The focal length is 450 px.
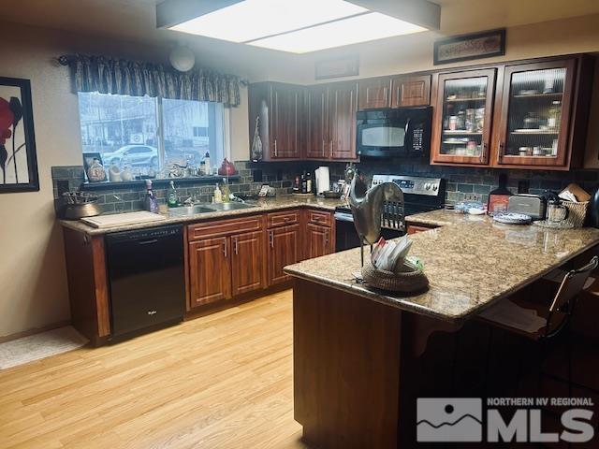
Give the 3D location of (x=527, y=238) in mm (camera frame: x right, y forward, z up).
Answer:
(1387, 2738, -83)

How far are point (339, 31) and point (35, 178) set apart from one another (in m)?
2.43

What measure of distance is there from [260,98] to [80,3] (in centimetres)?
210

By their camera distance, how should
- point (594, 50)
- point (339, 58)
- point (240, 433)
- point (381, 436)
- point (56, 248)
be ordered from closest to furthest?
1. point (381, 436)
2. point (240, 433)
3. point (594, 50)
4. point (56, 248)
5. point (339, 58)

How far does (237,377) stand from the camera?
9.30ft

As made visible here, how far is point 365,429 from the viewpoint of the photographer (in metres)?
1.93

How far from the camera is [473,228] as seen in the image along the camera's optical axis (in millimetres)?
3018

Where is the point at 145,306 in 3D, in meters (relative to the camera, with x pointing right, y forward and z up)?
(-1.16, 3.40, -0.62)

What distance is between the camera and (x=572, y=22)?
9.98ft

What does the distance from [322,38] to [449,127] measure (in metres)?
1.30

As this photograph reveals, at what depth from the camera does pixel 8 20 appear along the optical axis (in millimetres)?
3080

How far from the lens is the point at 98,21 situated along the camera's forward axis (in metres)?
3.07

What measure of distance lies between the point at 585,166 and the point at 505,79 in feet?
2.76

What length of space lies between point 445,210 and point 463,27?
143 centimetres

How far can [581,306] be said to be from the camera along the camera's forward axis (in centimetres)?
321

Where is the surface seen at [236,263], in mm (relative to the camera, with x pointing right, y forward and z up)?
(-555, 3949, -341)

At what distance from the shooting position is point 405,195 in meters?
4.24

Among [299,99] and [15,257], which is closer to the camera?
[15,257]

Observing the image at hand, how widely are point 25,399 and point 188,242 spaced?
4.89ft

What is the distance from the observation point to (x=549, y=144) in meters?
3.15

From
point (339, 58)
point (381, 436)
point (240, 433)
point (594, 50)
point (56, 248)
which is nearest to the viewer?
point (381, 436)

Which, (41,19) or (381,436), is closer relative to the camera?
(381,436)

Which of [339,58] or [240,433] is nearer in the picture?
[240,433]
